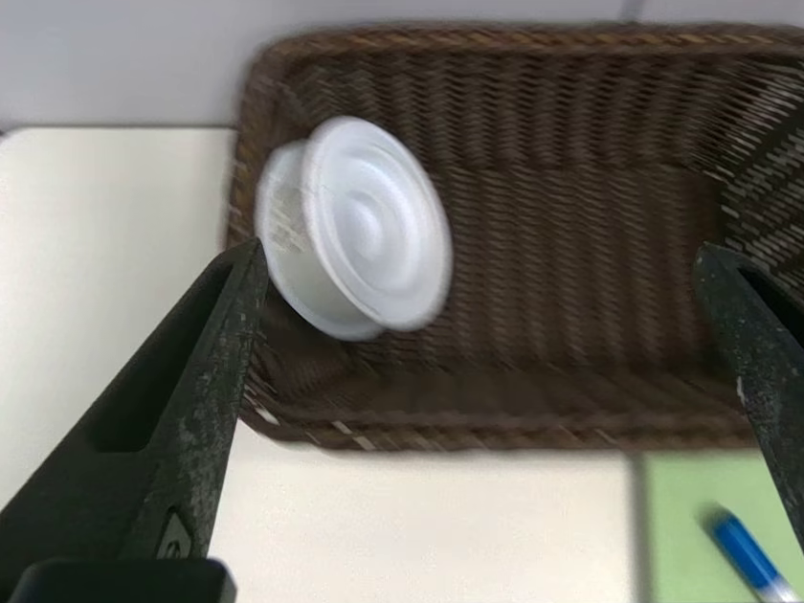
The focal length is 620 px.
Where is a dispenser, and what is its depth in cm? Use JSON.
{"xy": [355, 224], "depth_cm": 31.8}
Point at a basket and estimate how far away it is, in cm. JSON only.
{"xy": [781, 220], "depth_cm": 33.2}
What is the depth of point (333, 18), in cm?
31.6
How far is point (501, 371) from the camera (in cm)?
35.2
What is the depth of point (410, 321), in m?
0.316
